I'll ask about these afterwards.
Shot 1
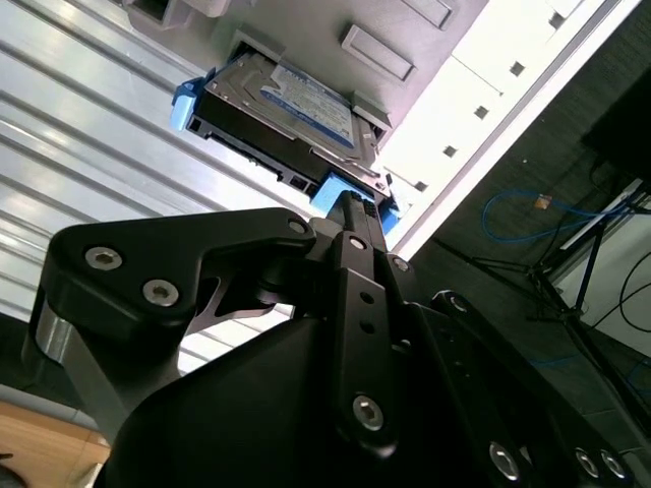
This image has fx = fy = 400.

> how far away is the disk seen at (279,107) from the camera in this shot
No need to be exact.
8 inches.
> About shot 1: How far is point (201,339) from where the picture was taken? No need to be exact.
Roughly 18 inches.
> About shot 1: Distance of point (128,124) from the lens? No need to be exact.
Around 13 inches.
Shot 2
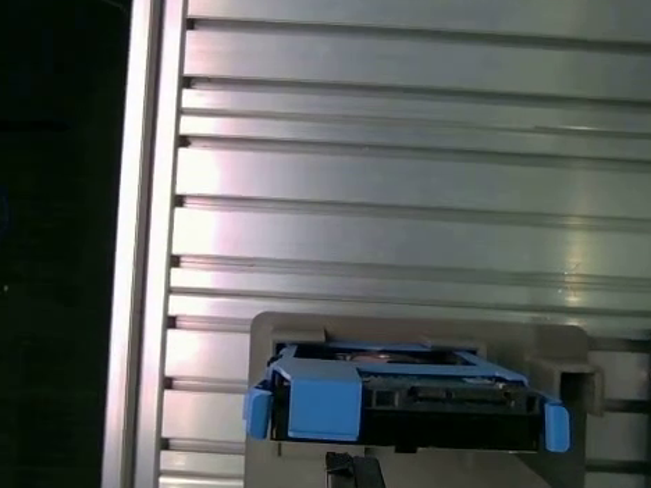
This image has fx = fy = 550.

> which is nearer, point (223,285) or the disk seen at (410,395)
Looks like the disk seen at (410,395).
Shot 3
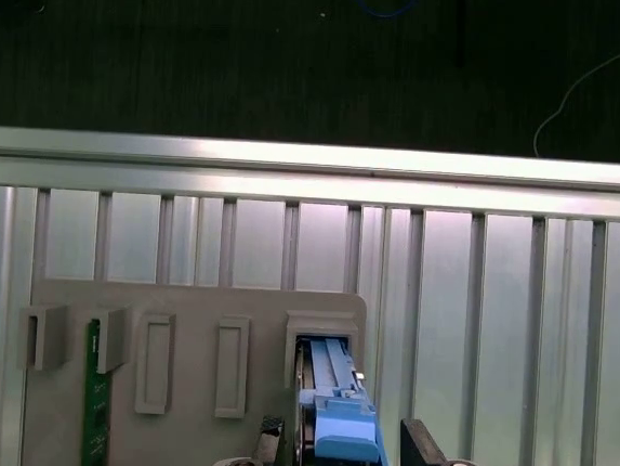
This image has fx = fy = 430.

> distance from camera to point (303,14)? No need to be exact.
It's about 43 inches away.
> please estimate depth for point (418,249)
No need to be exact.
11 inches or so.
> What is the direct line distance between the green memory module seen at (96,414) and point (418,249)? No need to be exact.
~8 inches
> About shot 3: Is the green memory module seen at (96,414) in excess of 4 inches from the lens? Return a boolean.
true
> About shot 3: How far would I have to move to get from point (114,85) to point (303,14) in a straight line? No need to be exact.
Looks like 20 inches.
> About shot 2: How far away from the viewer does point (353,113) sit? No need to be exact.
14 inches, roughly.
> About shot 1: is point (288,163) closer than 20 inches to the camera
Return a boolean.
true
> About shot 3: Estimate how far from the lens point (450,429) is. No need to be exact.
That's 11 inches.
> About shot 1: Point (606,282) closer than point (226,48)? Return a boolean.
false
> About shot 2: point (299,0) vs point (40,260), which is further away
It would be point (40,260).
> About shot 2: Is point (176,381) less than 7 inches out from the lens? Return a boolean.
false
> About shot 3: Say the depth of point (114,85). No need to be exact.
Looks like 43 inches.
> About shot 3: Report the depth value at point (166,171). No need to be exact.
It's 11 inches away.
